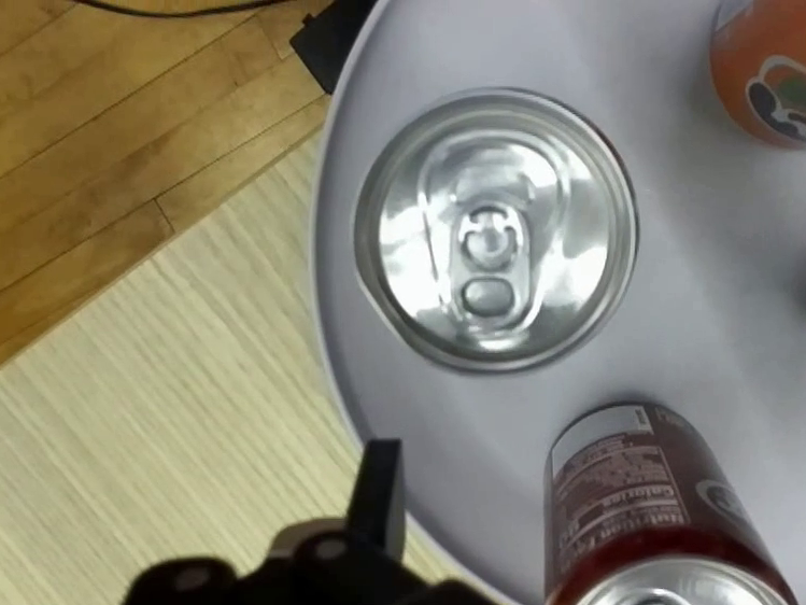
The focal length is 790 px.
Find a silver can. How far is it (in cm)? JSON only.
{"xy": [496, 213], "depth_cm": 14.8}
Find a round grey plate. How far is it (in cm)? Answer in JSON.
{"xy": [721, 346], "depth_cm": 25.4}
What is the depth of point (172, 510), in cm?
28.7
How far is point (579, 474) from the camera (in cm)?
21.9
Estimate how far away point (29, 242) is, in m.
1.021
